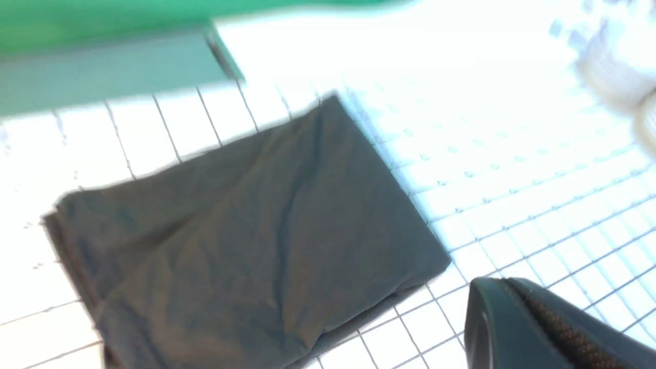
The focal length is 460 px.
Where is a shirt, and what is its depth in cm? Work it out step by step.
Location: (246, 241)
Edge pixels: (91, 314), (407, 196)
Apparent size = sqrt((407 - 91)^2 + (314 - 196)^2) = 337 px
Actual size ≈ 32.2 cm
Depth = focal length * actual size / apparent size = 460 * 32.2 / 337 = 44.0 cm
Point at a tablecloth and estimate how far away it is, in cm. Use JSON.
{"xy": [513, 179], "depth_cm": 61.6}
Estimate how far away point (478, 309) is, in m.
0.107
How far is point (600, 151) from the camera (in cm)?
71.1
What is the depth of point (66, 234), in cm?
40.1
